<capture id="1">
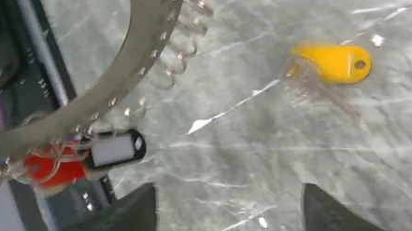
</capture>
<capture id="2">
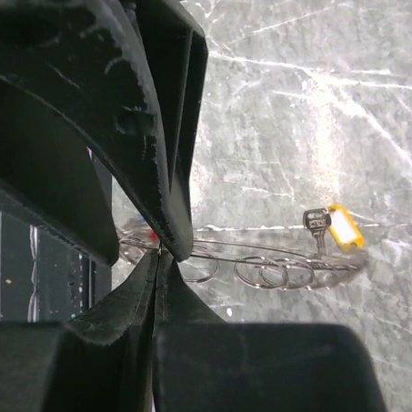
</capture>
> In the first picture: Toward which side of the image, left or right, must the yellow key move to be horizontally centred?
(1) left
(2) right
(1)
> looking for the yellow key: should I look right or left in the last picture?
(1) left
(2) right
(2)
